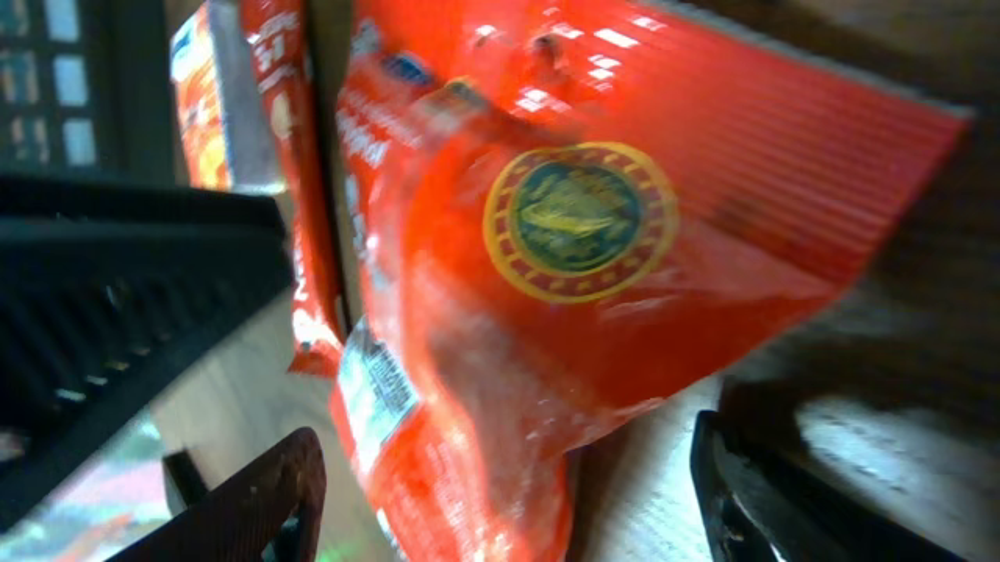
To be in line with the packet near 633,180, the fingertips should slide 2 cm right.
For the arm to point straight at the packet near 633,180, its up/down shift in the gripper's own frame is 5 cm up.
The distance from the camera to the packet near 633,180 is 8 cm.
